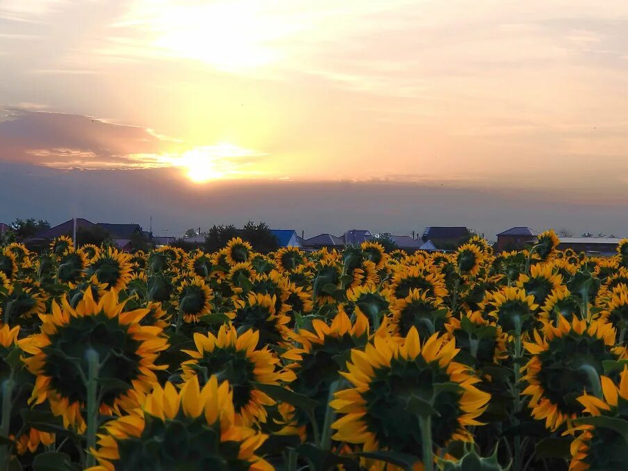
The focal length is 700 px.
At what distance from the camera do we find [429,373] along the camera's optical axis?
2141mm

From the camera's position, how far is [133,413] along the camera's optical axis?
195cm

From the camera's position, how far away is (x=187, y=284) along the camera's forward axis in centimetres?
836

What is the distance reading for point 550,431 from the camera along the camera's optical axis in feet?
11.3

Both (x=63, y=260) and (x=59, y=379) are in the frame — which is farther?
(x=63, y=260)

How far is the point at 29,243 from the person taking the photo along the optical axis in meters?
49.0

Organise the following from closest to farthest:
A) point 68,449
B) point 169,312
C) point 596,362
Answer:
point 596,362 → point 68,449 → point 169,312

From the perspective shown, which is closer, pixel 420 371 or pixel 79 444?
pixel 420 371

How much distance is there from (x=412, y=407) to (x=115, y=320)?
1129 millimetres

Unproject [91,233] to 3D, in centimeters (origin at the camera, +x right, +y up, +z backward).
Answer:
(-1274, 14, -4086)

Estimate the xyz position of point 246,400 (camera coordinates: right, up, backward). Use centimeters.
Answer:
(-26, -64, -271)

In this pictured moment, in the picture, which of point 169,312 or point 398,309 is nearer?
point 398,309

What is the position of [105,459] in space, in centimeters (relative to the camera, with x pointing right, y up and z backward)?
(-47, -50, -159)

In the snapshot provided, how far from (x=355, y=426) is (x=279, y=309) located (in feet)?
13.2

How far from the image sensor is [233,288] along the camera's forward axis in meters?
8.19

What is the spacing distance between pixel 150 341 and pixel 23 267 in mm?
11117

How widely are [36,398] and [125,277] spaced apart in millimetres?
6085

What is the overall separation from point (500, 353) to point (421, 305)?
0.72 m

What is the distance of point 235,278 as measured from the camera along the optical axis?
9293 millimetres

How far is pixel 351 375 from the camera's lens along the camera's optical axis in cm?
217

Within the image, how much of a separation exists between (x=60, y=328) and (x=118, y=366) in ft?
0.81

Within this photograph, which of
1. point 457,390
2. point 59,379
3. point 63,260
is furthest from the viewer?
point 63,260

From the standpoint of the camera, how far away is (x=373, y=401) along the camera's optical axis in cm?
217
